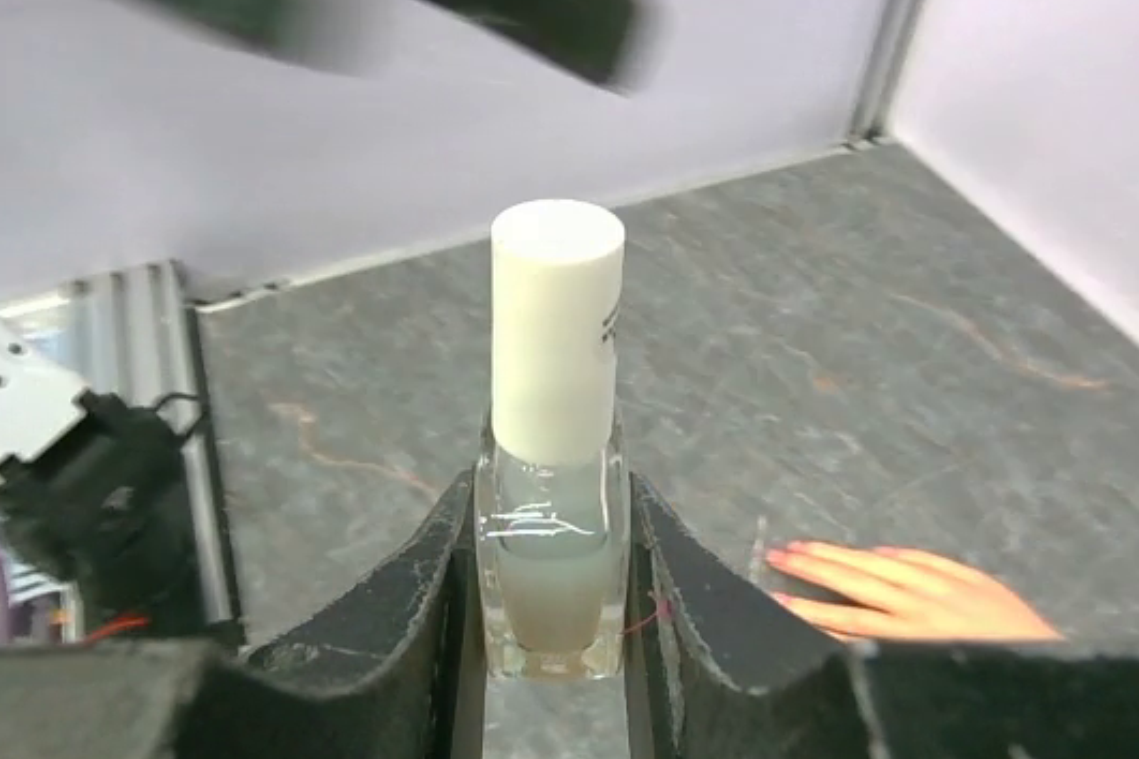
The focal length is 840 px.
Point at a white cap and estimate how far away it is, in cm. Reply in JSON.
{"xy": [556, 247], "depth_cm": 9.4}
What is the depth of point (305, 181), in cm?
72.3
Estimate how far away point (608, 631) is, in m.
0.119
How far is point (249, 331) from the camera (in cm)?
67.2
